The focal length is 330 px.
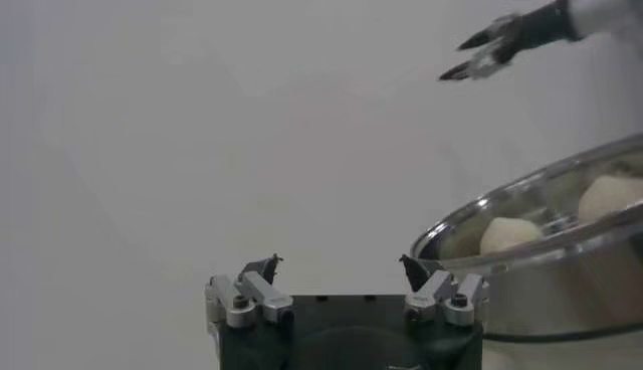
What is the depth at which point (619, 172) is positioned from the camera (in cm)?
38.4

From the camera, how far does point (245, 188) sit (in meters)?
0.605

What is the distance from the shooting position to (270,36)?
0.663m

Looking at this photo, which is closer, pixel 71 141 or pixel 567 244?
pixel 567 244

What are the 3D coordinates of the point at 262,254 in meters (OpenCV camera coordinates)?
(-0.106, 0.116, 0.597)

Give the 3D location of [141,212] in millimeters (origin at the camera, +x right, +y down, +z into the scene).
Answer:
(-309, 38, 565)

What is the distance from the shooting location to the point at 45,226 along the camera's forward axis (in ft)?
1.754

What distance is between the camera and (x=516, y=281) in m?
0.238

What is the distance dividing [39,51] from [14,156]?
0.609 ft

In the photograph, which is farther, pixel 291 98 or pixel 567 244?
pixel 291 98

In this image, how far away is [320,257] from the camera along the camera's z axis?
2.031 ft

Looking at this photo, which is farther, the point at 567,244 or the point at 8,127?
the point at 8,127

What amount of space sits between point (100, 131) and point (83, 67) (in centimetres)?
11.8

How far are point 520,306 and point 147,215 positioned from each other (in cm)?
55.3

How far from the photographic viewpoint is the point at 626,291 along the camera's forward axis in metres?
0.209

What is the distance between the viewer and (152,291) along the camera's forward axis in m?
0.555

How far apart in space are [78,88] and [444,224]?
0.638m
